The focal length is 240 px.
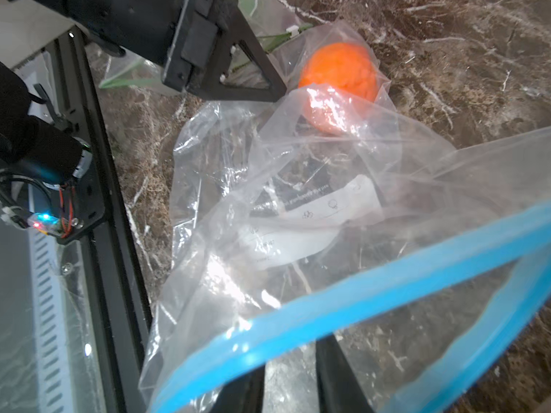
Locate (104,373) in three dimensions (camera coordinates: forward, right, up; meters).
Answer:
(0.249, -0.164, -0.150)

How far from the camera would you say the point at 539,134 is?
8.03 inches

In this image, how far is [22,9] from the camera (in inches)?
17.26

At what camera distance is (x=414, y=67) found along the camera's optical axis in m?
0.259

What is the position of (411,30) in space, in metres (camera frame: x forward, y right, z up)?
(0.275, 0.160, 0.194)

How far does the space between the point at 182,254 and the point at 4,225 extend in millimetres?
282

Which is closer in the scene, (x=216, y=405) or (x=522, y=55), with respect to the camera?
(x=216, y=405)

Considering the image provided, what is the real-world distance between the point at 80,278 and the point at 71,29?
1.512 ft

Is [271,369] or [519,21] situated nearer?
[271,369]

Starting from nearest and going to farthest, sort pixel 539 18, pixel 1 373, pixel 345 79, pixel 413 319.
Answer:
pixel 413 319, pixel 345 79, pixel 539 18, pixel 1 373

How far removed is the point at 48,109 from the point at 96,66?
106 millimetres

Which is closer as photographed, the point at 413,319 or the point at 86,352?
the point at 413,319

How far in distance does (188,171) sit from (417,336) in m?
0.273

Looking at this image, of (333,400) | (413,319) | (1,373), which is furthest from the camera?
(1,373)

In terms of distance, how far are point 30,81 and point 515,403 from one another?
2.433 feet

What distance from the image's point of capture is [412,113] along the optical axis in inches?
9.56

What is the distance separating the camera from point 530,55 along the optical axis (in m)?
0.227

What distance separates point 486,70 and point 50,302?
526 millimetres

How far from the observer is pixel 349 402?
0.060 m

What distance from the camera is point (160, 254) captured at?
0.906 feet

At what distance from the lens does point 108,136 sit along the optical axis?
0.359 m

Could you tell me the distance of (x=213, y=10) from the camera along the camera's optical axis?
6.01 inches

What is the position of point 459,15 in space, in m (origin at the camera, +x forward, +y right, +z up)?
(0.263, 0.211, 0.204)
